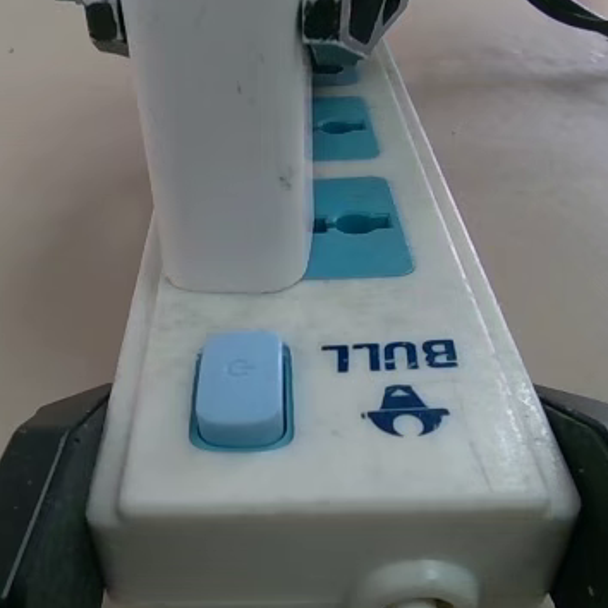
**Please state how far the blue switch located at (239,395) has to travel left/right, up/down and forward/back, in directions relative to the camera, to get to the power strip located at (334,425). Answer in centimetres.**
1.2 to the right / 0.4 down / 0.0 back

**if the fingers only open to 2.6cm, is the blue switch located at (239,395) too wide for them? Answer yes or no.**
No.

